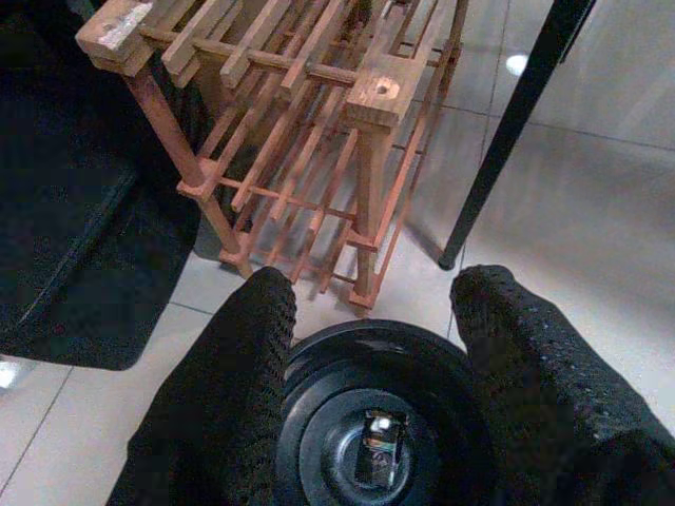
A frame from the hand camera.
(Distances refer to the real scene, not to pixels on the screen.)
Q: The point at (315, 307) to the point at (61, 469), how far? Answer in a sentence.
A: From the point at (315, 307) to the point at (61, 469) it is 16 inches.
Q: Find the depth of the point at (132, 260). Answer in a sentence.
A: The point at (132, 260) appears at a camera distance of 22 inches.
Q: Let me know the depth of the point at (252, 97). Answer in a sentence.
A: The camera is separated from the point at (252, 97) by 20 inches.
Q: Find out if the point at (381, 135) is farther than 20 inches from the camera
A: No
Q: Estimate how far from the lens the point at (315, 307) is. Answer in a sentence.
A: From the viewpoint of this photo, the point at (315, 307) is 27 inches away.
